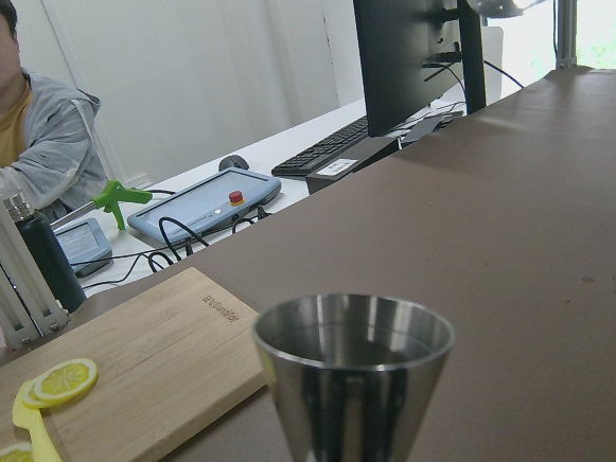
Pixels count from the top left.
Checking: how far is pixel (177, 78) from my camera right now?
A: 258 centimetres B: 146 centimetres
A

Checking: how far is the jigger @ (352, 369) from my camera right now?
A: 10 centimetres B: 7 centimetres C: 14 centimetres
A

Checking: how far is pixel (55, 155) from my camera right now?
A: 119 centimetres B: 242 centimetres C: 29 centimetres D: 59 centimetres
A

Checking: how far is pixel (143, 358) from my camera right now?
A: 106 centimetres B: 228 centimetres C: 49 centimetres
C

Checking: how far is pixel (70, 219) from my camera right now?
A: 252 centimetres B: 117 centimetres C: 542 centimetres
B

Checking: how far is pixel (367, 247) from my camera right now?
A: 33 centimetres B: 62 centimetres C: 9 centimetres D: 17 centimetres
B

what's the real distance pixel (291, 54) to the jigger @ (352, 369)
A: 130 centimetres B: 255 centimetres C: 500 centimetres
B

